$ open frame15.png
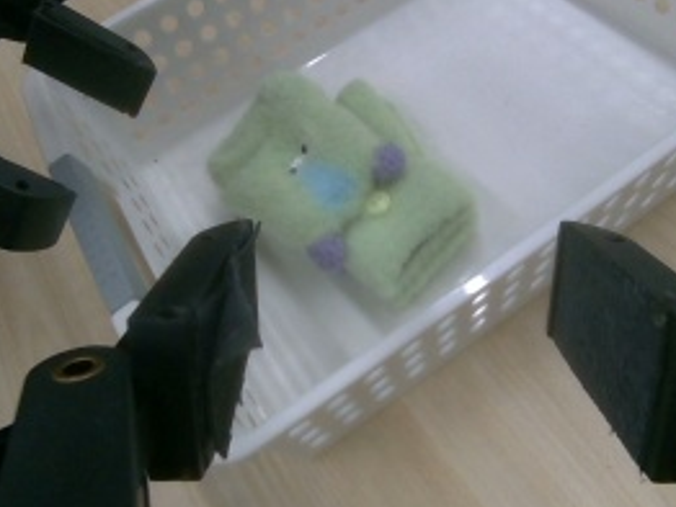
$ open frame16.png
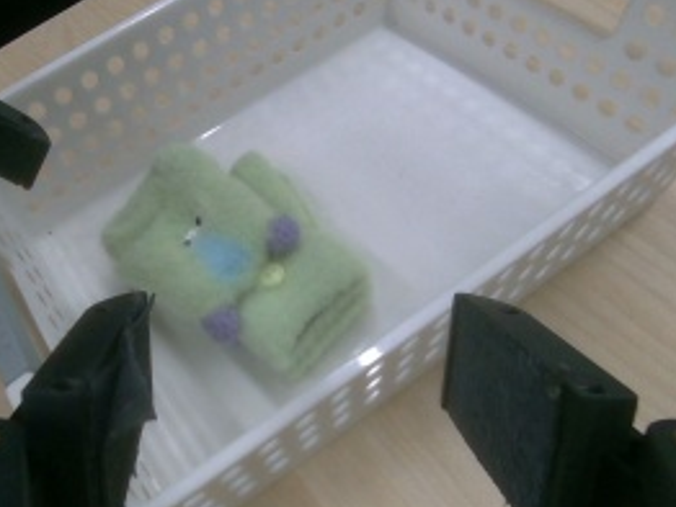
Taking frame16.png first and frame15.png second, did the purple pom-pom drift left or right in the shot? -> Right.
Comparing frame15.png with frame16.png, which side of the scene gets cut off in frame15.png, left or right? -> Right.
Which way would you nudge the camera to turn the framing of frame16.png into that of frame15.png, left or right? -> Left.
